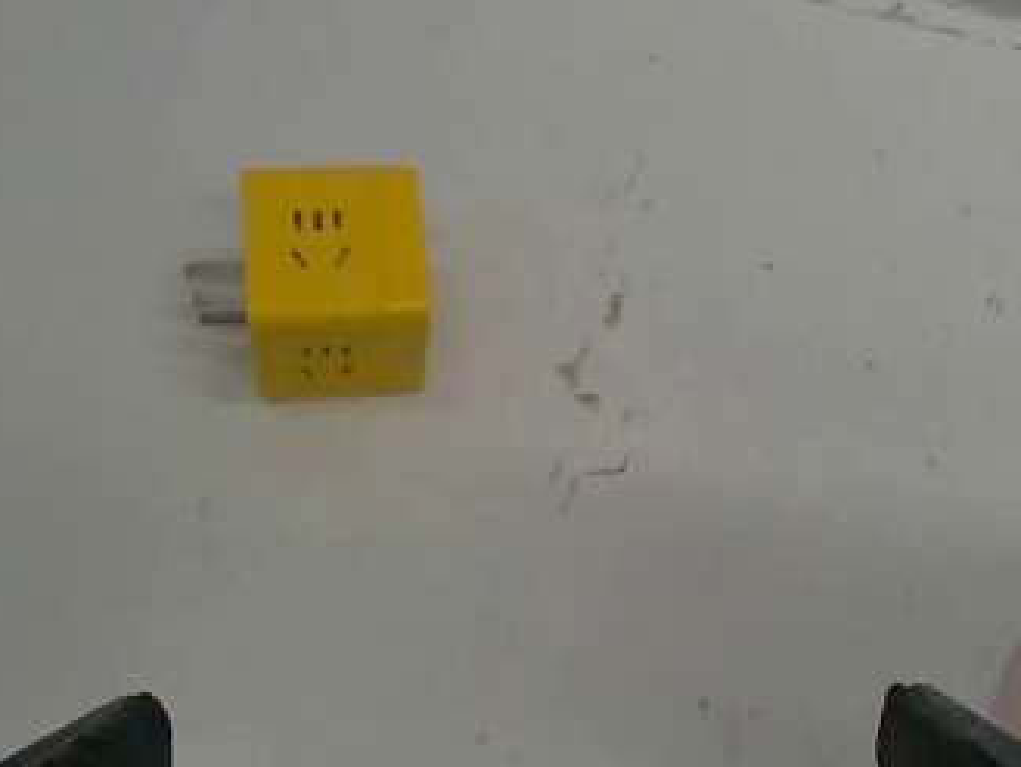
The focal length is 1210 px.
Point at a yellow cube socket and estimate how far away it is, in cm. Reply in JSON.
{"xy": [336, 246], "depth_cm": 39.0}
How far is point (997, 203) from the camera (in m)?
0.522
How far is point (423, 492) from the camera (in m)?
0.426
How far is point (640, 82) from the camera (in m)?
0.510
